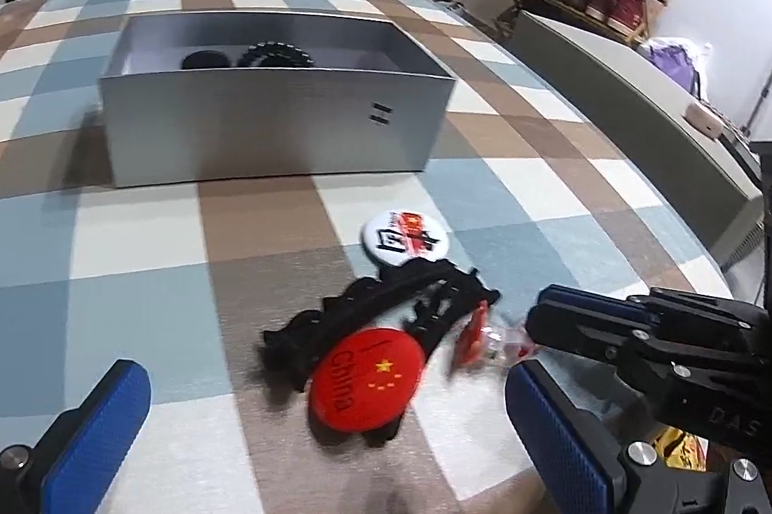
Along a one-metre shelf, which could you line up more of, end to end: the silver box @ [270, 116] or the red round badge @ [368, 382]?
The red round badge
Suppose you skip the red round badge @ [368, 382] except when it is farther from the camera than the white badge @ [404, 237]. Do you skip the red round badge @ [368, 382]?
Yes
If the red round badge @ [368, 382] and the silver box @ [270, 116] were each packed in a box cut exactly to size, which box would the red round badge @ [368, 382] go into, the smaller box or the bigger box?
The smaller box
